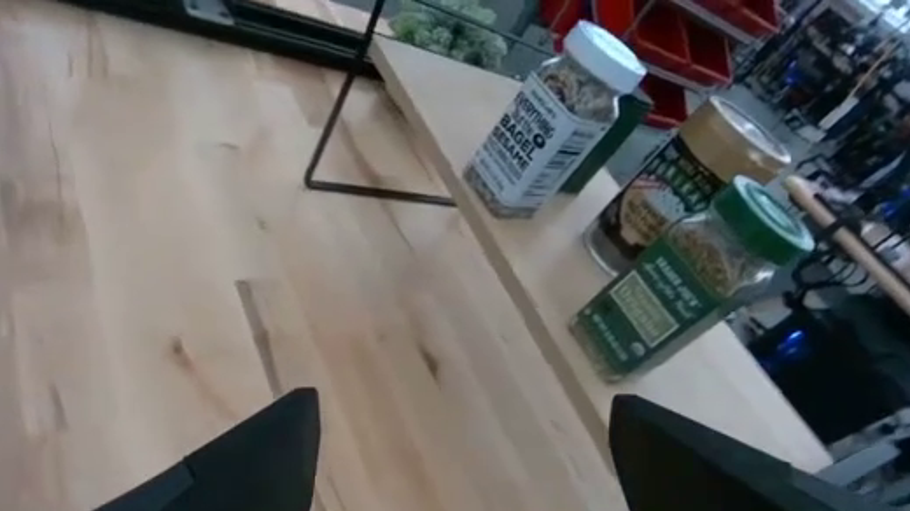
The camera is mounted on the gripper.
### Is the green-lidded jar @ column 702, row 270 narrow enough for fingers limited to a 3in opening? Reply YES or NO.
YES

### How must the green-lidded jar @ column 702, row 270 translate in the camera frame (left/right, up/down, forward/back) to arrive where the lid @ column 601, row 53 is? Answer in inches. Positive means right and up and forward.
[-1.3, 4.4, 1.3]

